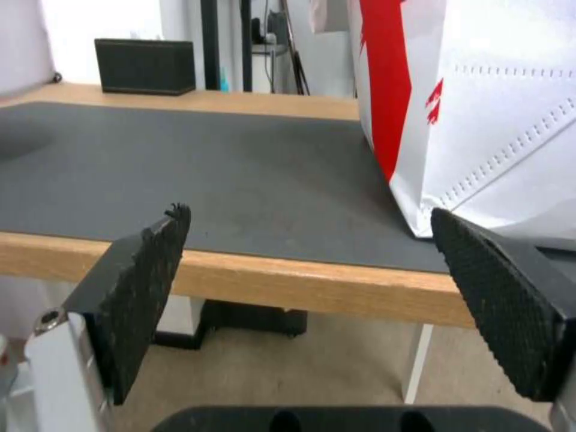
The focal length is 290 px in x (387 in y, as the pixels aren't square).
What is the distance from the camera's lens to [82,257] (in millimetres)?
236

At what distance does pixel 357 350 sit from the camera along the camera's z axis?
1.180m

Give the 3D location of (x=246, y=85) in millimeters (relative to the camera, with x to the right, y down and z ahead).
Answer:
(-222, -497, 1514)

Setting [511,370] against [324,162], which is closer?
[511,370]

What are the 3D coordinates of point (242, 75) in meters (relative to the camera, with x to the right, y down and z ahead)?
(-0.238, -0.528, 1.497)

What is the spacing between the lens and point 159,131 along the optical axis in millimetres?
473

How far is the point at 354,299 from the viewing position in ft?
0.724

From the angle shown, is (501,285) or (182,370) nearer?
(501,285)

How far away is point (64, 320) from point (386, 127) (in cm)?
24.1

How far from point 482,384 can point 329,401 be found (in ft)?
1.865

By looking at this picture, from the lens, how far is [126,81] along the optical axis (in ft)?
2.407

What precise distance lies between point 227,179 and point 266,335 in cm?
97.4

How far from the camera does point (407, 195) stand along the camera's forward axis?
0.241 metres

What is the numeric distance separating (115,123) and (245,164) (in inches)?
11.53

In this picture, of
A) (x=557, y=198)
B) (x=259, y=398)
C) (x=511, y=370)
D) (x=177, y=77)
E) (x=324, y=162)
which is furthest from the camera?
(x=259, y=398)

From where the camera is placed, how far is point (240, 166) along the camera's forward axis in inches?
14.46

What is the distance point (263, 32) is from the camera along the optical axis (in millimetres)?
2074

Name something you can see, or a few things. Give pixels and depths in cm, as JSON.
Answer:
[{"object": "dark grey mat", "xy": [197, 174], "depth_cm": 34.7}]
